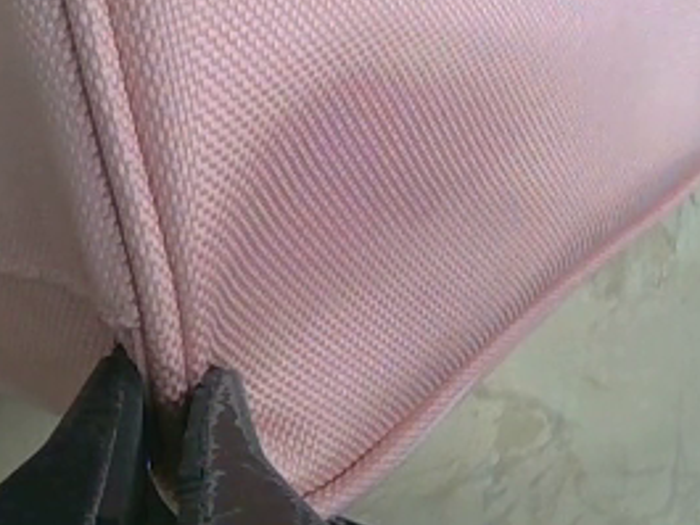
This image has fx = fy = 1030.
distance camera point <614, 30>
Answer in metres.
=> The depth is 0.214 metres.
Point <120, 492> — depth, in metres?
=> I'd say 0.096 metres.
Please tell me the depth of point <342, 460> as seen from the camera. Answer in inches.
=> Roughly 6.4 inches from the viewpoint.
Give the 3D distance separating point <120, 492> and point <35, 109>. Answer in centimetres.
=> It comes to 5.0 centimetres.
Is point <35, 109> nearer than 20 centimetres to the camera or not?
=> Yes
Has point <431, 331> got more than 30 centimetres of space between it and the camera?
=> No
